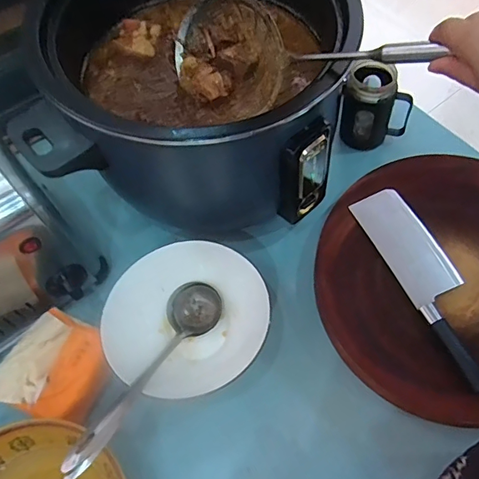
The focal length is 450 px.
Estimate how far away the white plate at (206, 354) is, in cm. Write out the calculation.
Edges: (100, 319), (270, 319)
Real size ≈ 21.6 cm
Size in the image = 270 - 100 = 170 px
Distance = focal length · real size / size in the image = 450 · 21.6 / 170 = 57.2 cm
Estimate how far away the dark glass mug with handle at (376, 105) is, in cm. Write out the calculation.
Edges: (367, 60), (367, 150)
Real size ≈ 14.2 cm
Size in the image = 150 - 60 = 90 px
Distance = focal length · real size / size in the image = 450 · 14.2 / 90 = 71.0 cm
